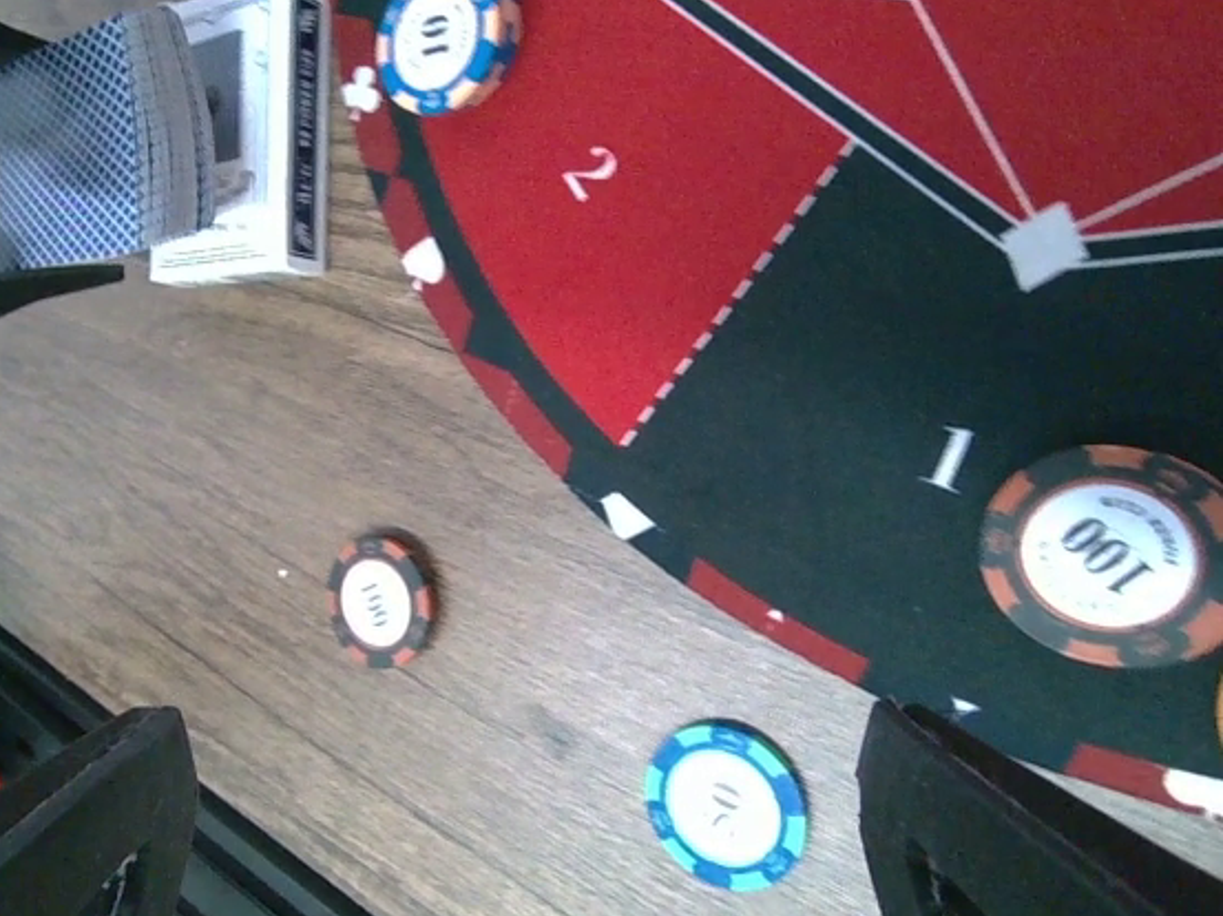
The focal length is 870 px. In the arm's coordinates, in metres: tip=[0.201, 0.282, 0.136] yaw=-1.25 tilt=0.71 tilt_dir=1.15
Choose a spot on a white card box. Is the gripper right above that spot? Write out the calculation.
White card box: pixel (257, 36)
Going straight down, the gripper lands at: (806, 601)
Error right in the image ≈ -0.155 m
Error up in the image ≈ 0.161 m
Image right, in the arm's axes = (cos(yaw), sin(yaw)) = (cos(-1.25), sin(-1.25)) = (0.315, -0.949)
Image up, in the arm's axes = (-sin(yaw), cos(yaw)) = (0.949, 0.315)
Move = error right × image right + error up × image up = -0.155 × (0.315, -0.949) + 0.161 × (0.949, 0.315) = (0.104, 0.198) m
Target = tip + move = (0.201, 0.282) + (0.104, 0.198) = (0.305, 0.480) m
Length of the move = √(0.104² + 0.198²) = 0.224 m
Lined up (within 0.02 m)? 0.224 ≥ 0.02, so no
